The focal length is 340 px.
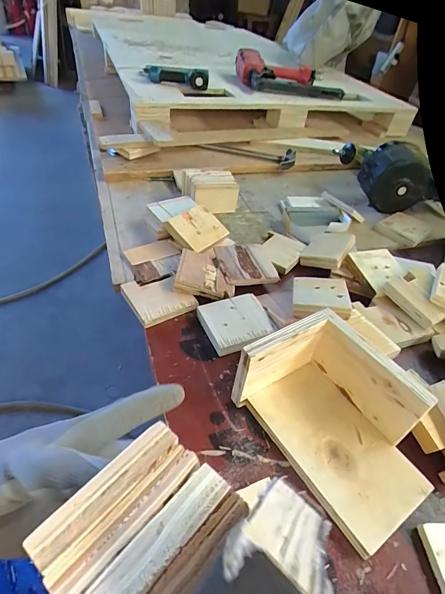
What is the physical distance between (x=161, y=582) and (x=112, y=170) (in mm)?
787

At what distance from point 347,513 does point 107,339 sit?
107.1 centimetres

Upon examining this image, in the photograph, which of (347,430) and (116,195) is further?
(116,195)

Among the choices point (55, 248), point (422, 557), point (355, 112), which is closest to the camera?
point (422, 557)

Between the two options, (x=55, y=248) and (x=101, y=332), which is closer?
(x=101, y=332)

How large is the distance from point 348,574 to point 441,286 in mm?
396

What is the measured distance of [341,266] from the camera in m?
0.590

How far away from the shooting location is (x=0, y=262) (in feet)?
6.201

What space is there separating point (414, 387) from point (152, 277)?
0.385 metres

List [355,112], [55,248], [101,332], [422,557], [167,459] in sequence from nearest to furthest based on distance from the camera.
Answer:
[167,459]
[422,557]
[355,112]
[101,332]
[55,248]

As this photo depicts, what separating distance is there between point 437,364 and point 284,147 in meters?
0.698

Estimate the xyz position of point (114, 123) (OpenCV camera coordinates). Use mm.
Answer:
(-302, -484, 962)

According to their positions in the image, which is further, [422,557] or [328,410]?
[328,410]

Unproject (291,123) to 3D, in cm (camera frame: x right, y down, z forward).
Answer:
(20.6, -51.7, 102.6)

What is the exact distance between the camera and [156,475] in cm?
19.1

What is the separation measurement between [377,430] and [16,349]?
3.932 feet

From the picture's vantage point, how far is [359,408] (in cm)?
39.1

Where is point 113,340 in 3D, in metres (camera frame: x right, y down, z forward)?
(-0.395, 0.155, 1.244)

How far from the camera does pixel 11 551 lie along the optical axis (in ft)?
0.761

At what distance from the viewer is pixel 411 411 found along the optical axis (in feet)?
1.096

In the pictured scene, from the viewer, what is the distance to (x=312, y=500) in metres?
0.326

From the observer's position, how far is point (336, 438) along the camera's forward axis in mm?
368

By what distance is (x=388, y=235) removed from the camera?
2.301 feet
